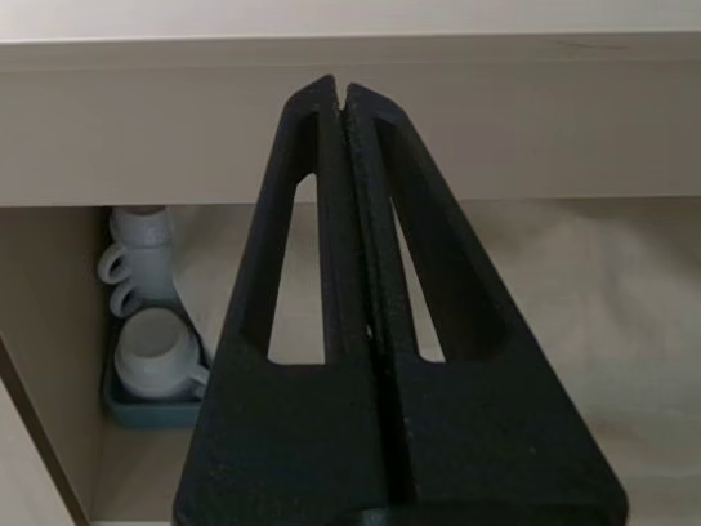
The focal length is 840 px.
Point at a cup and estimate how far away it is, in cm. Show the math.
Position in the image: (161, 371)
Endpoints: (140, 311), (171, 399)
Size in pixels = sqrt((171 - 140)**2 + (399 - 311)**2) = 93 px
Real size ~ 7.9 cm
Distance from the camera = focal length * real size / size in pixels = 840 * 7.9 / 93 = 71.4 cm
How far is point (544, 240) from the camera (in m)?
0.63
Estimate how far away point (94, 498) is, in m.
0.70
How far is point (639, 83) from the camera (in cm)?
34.7
